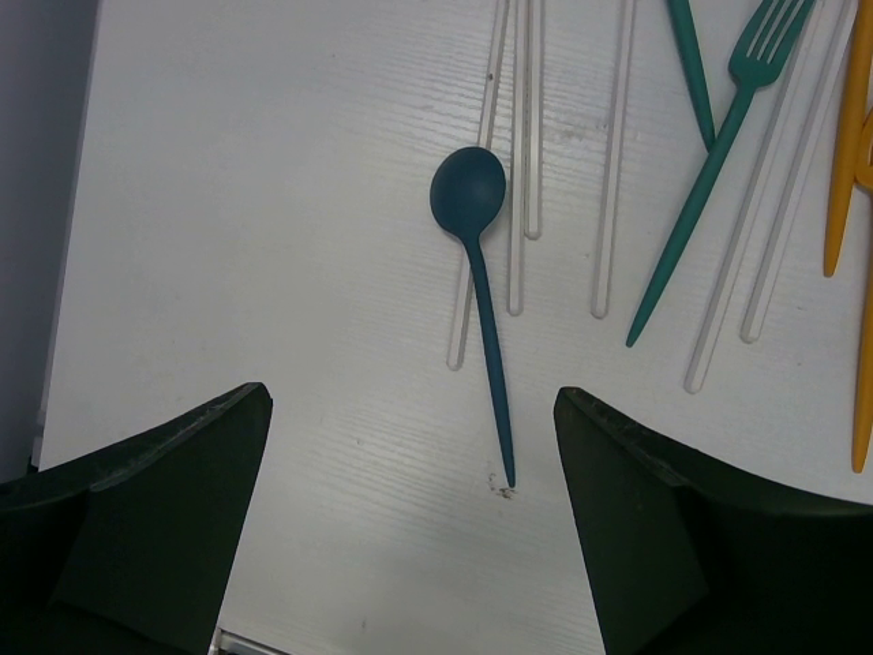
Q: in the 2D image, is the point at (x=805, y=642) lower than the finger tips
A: yes
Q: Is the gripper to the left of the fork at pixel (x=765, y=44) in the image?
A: yes
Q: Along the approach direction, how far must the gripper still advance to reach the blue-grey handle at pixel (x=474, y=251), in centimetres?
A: 11.7 centimetres
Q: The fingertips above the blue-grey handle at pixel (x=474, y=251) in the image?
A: no
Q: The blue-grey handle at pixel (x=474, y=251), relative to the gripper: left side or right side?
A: right
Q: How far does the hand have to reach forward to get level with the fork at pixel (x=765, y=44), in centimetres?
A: 17.3 centimetres
